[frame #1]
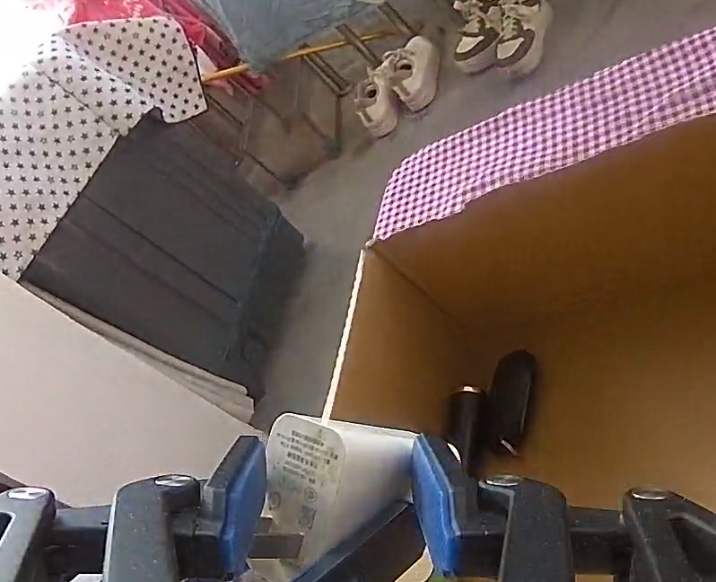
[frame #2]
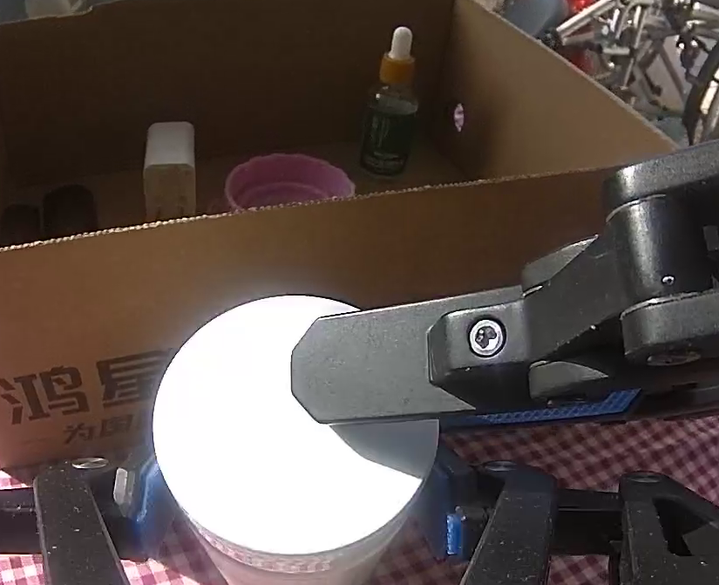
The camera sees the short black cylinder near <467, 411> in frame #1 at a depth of 37.2cm.
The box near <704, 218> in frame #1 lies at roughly 29.1cm from the camera.
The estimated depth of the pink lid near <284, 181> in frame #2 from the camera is 35.8cm.
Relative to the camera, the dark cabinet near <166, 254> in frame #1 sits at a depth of 120.9cm.
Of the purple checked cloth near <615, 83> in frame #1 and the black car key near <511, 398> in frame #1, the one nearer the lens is the black car key.
